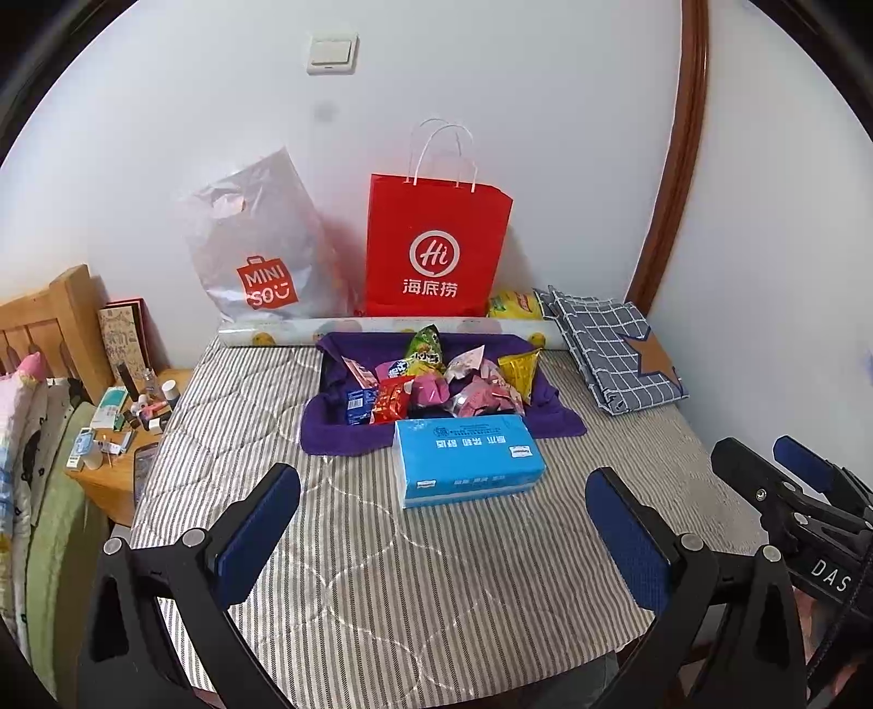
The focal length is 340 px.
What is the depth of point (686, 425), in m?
0.538
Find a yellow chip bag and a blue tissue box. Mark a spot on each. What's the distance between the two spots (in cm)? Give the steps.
Yellow chip bag: pixel (519, 367), depth ~ 47.0 cm
Blue tissue box: pixel (483, 456), depth ~ 34.5 cm
Gap across the image ~ 11.6 cm
Depth gap = 47.0 - 34.5 = 12.5 cm
Distance = sqrt(gap across the image**2 + depth gap**2) = sqrt(11.6**2 + 12.5**2) = 17.1 cm
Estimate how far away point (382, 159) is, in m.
0.530
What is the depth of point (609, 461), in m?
0.439
